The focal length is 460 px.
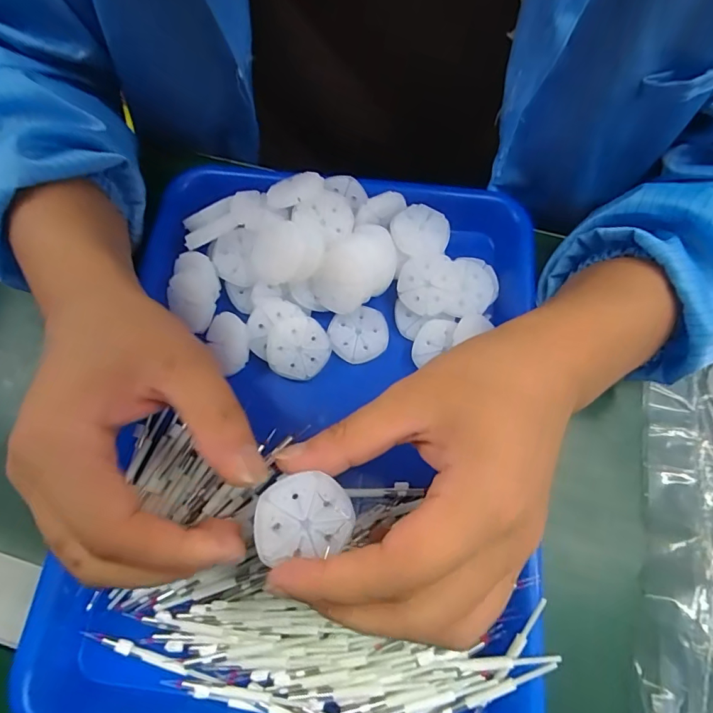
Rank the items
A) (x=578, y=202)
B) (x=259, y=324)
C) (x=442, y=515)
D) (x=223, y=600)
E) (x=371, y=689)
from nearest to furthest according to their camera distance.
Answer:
1. (x=442, y=515)
2. (x=371, y=689)
3. (x=223, y=600)
4. (x=259, y=324)
5. (x=578, y=202)

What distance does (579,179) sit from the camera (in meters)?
0.29

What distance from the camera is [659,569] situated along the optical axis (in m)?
0.25

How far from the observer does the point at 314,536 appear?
0.583 ft

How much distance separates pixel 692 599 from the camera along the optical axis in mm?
235

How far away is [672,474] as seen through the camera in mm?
266

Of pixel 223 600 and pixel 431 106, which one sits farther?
pixel 431 106

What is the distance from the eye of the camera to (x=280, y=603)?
236mm

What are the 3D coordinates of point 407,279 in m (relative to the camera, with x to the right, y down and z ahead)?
(0.032, -0.049, 0.289)

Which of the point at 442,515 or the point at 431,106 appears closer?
the point at 442,515

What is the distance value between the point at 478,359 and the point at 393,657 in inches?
5.82

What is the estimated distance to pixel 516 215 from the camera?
0.30 m

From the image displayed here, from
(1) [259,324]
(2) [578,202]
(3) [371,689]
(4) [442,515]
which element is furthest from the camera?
(2) [578,202]

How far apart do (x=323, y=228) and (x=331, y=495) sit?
0.584 ft

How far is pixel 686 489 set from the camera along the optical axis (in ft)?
0.85

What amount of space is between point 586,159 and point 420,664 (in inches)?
11.44

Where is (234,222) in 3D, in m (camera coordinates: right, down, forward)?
(-0.077, -0.085, 0.291)

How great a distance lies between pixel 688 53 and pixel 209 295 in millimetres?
277

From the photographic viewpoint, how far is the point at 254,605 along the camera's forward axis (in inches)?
9.34

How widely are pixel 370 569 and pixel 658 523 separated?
0.655 ft

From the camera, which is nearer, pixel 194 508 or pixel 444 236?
pixel 194 508

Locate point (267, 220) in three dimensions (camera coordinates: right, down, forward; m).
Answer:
(-0.056, -0.086, 0.290)

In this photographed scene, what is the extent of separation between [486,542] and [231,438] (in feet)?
0.33
